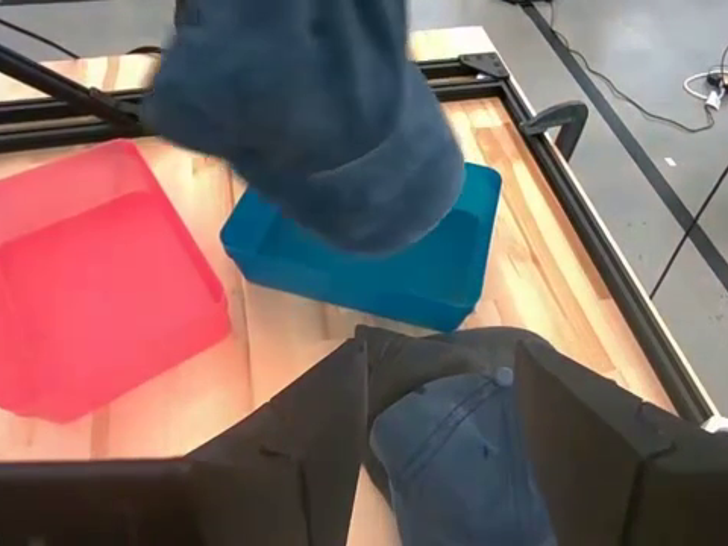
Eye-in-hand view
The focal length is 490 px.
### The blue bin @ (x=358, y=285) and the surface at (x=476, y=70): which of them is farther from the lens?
The surface at (x=476, y=70)

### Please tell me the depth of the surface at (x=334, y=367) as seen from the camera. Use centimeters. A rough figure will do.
Around 9 cm

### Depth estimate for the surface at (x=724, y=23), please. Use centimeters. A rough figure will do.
Around 253 cm

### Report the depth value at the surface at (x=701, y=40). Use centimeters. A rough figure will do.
Around 245 cm

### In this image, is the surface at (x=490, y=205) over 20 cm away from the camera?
Yes

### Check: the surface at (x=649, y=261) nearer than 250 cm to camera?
Yes

